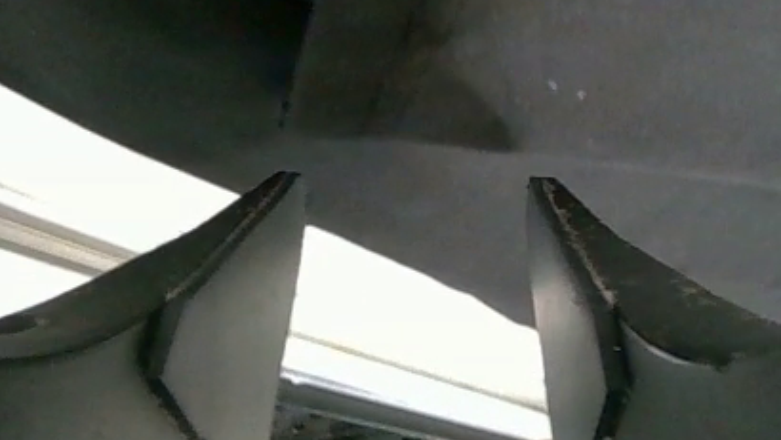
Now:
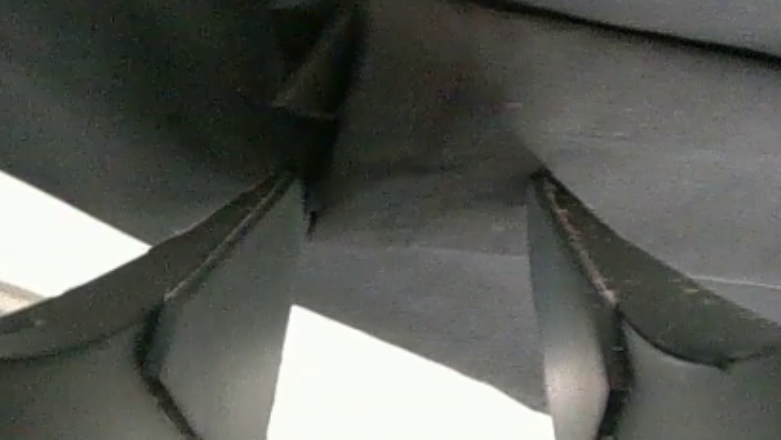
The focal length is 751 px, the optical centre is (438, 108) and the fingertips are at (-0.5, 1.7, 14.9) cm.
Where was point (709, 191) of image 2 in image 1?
[711, 75]
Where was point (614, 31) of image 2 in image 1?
out of view
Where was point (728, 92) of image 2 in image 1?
out of view
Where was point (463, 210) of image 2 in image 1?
[449, 94]
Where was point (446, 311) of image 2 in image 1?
[432, 216]
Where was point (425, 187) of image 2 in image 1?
[408, 63]
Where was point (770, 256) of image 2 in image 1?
[772, 152]
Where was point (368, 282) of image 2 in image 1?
[350, 182]
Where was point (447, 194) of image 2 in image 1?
[432, 72]
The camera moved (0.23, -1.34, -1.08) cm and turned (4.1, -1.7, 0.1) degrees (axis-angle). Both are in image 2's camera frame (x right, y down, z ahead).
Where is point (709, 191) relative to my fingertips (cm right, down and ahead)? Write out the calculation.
In image 1: (711, 75)
Lens distortion: small
Corrected for the turn = (711, 75) rotated by (-4.1, 1.7, -0.1) degrees = (736, 128)
Parallax in y = 128 − 191 = -63 px
Pixels from centre = 128 − 108 = 20 px
Depth = (focal length × move down − pixels from centre × move ahead) ÷ parallax = (751 × (-1.34) − 20 × (-1.08)) ÷ (-63) = (-1006.34 − (-21.6)) ÷ (-63) = -984.74 ÷ (-63) = 15.6 cm
Right of the camera = (x − centre x) × depth ÷ focal length = (709 − 438) × 15.6 ÷ 751 = 5.6 cm
Down from the camera = (y − centre y) × depth ÷ focal length = (191 − 108) × 15.6 ÷ 751 = 1.7 cm
Offset = (right, down, depth) − fingertips = (5.6, 1.7, 15.6) − (-0.5, 1.7, 14.9) = (6.1, 0.0, 0.7) cm
Between the fingers? no
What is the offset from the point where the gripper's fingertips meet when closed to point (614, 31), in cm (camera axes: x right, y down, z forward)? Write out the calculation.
In image 1: out of view, so can't triangulate
Depth by eye ≈ 13.0 cm
Right of the camera = (x − centre x) × depth ÷ focal length = (614 − 438) × 13.0 ÷ 751 = 3.0 cm
Down from the camera = (y − centre y) × depth ÷ focal length = (31 − 108) × 13.0 ÷ 751 = -1.3 cm
Offset = (right, down, depth) − fingertips = (3.0, -1.3, 13.0) − (-0.5, 1.7, 14.9) = (3.5, -3.0, -1.9) cm
Between the fingers? no
